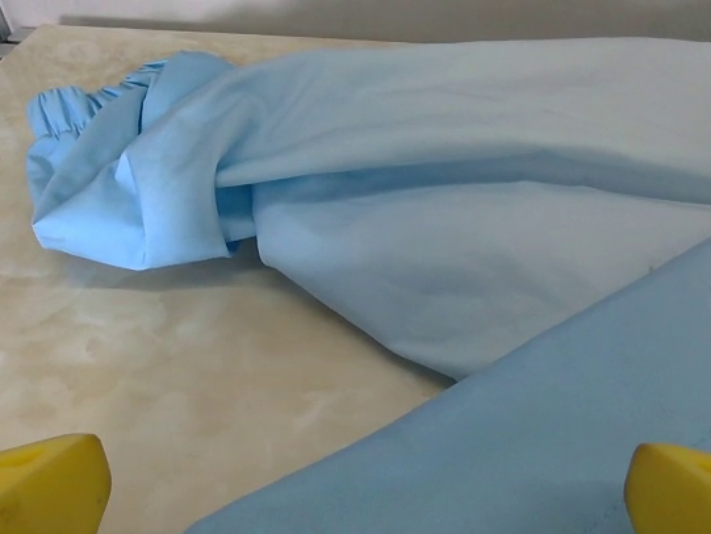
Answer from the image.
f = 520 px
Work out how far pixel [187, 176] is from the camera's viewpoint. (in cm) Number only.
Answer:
18.6
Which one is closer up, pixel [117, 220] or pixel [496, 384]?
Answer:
pixel [496, 384]
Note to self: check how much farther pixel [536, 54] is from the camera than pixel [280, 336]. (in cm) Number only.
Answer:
4.2
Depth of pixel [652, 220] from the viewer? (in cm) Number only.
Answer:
18.4
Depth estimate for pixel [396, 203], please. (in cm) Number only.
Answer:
18.9
